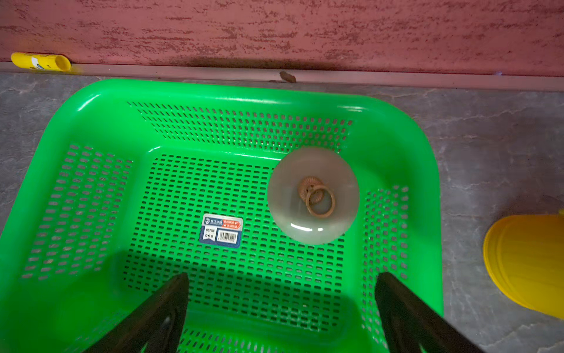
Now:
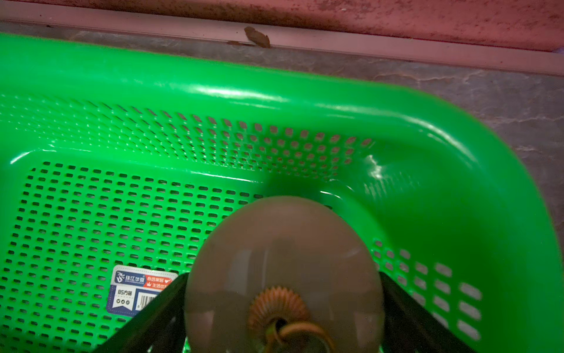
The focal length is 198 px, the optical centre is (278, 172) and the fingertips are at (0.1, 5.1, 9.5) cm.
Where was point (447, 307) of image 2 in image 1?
[397, 203]
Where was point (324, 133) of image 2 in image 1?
[326, 118]
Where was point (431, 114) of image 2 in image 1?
[376, 106]
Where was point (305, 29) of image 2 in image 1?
[318, 70]
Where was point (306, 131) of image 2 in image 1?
[316, 118]
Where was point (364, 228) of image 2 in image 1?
[368, 182]
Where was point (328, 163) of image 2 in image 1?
[333, 140]
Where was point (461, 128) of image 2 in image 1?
[389, 112]
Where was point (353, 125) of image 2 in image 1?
[339, 113]
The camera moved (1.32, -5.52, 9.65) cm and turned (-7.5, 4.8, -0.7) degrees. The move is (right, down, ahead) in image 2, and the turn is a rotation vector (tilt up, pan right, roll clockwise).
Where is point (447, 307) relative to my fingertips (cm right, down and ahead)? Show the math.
Same point in image 1: (397, 203)
Lens distortion: small
Without the rotation = (397, 203) rotated by (7.5, -4.8, 0.7) degrees = (374, 177)
Parallax in y = 177 - 307 = -130 px
Pixels from centre = 177 - 172 = 5 px
Depth = (focal length · move down - pixels from centre · move ahead) / parallax = (198 · (-5.52) - 5 · 9.65) / (-130) = (-1092.96 - 48.25) / (-130) = -1141.21 / (-130) = 8.8 cm
Right of the camera ≈ 7.5 cm
Down from the camera ≈ 5.6 cm
Offset = (right, down, depth) - fingertips = (7.5, 5.6, 8.8) - (0.1, 5.1, 9.5) = (7.4, 0.5, -0.7) cm
If I closed now, would that point be between the fingertips? no
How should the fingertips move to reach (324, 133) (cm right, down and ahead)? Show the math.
Same point in image 1: (326, 118)
Lens distortion: small, but non-square pixels can throw off triangulation
Depth by eye ≈ 9.0 cm
Right of the camera = (x - centre x) · depth / focal length = (324 - 278) · 9.0 / 198 = 2.1 cm
Down from the camera = (y - centre y) · depth / focal length = (133 - 172) · 9.0 / 198 = -1.8 cm
Offset = (right, down, depth) - fingertips = (2.1, -1.8, 9.0) - (0.1, 5.1, 9.5) = (2.0, -6.9, -0.5) cm
If I closed now, would that point be between the fingertips? no
